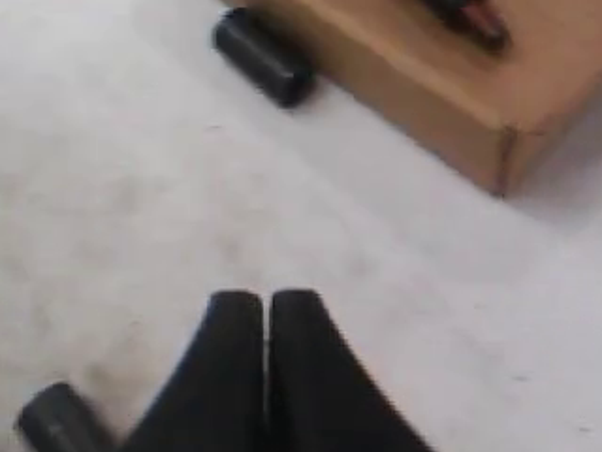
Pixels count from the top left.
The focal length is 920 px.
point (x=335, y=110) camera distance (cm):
30
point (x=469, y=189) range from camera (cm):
28
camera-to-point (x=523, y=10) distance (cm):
31
